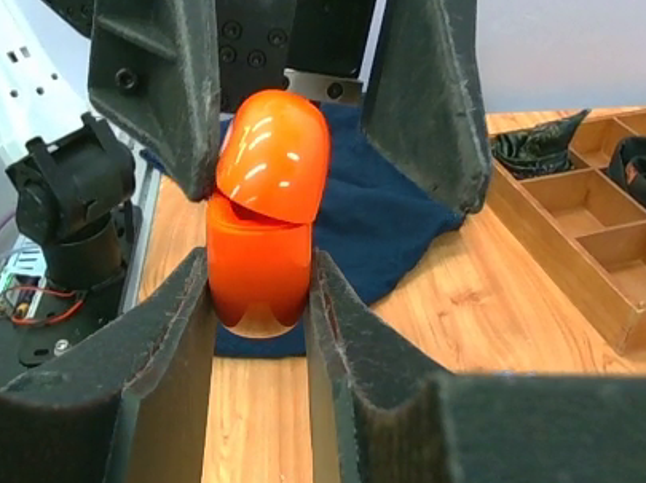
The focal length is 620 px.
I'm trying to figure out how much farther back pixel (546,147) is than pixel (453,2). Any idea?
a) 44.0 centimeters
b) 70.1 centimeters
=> a
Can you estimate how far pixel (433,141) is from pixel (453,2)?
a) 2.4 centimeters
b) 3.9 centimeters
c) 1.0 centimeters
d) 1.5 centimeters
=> b
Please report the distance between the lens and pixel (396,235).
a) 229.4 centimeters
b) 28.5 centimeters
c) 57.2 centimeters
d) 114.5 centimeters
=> c
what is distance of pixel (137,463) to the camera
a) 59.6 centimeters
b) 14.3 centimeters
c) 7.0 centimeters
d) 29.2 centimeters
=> c
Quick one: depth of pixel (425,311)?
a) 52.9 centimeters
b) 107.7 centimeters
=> a
